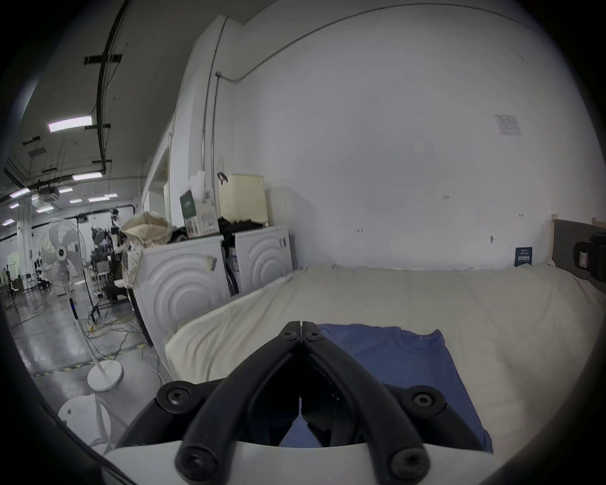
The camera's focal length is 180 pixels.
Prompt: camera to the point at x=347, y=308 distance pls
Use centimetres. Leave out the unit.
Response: 66.3

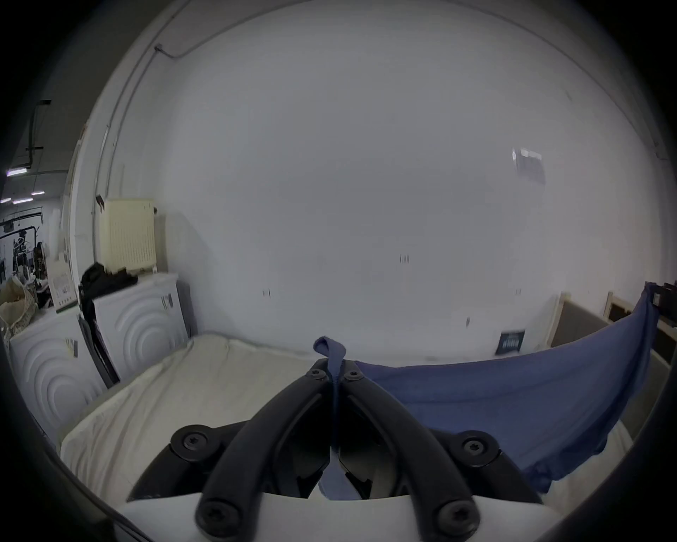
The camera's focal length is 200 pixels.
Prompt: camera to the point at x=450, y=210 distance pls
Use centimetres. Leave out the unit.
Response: 73.1

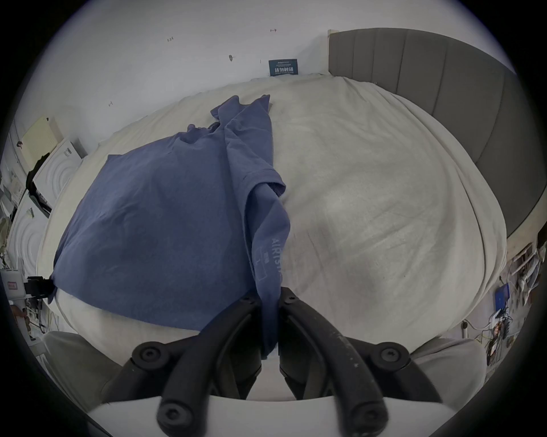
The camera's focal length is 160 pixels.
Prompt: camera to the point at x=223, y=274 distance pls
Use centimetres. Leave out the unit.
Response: 13.6

